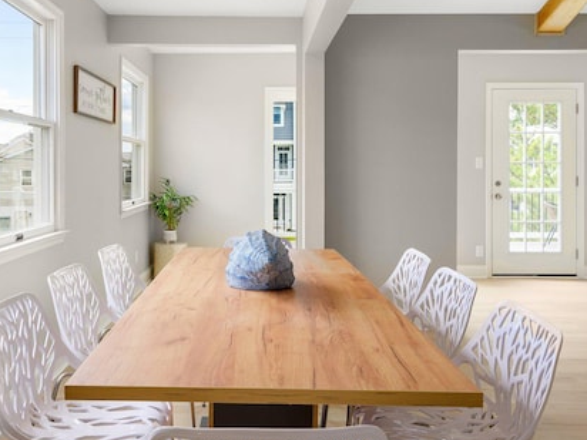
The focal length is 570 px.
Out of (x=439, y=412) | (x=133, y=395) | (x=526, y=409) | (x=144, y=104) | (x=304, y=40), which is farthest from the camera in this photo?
(x=144, y=104)

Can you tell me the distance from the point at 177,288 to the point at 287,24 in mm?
2847

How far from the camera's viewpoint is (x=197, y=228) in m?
6.20

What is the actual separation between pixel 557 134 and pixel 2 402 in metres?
6.29

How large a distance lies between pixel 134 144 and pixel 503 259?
417 cm

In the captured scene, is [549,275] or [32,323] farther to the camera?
[549,275]

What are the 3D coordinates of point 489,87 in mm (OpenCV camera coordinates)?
(2126, -1445, 6353)

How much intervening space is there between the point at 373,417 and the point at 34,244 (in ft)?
6.64

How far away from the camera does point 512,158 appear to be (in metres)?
6.42

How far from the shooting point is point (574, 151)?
6374 millimetres

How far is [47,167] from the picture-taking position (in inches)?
128

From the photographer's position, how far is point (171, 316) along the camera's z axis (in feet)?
5.58

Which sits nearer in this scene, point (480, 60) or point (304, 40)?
point (304, 40)

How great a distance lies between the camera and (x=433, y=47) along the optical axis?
439cm

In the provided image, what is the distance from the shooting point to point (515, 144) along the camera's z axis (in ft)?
21.1

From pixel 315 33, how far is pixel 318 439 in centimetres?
316

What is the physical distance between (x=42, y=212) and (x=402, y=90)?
2.72 m

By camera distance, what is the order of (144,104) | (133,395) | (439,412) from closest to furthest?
(133,395), (439,412), (144,104)

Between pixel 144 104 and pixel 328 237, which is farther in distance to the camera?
pixel 144 104

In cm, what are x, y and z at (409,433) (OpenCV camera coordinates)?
(32, 60, 162)

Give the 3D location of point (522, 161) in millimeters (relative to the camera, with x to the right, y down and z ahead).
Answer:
(2500, -642, 6425)

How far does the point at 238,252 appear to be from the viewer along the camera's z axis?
2150 mm

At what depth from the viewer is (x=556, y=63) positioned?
20.8ft
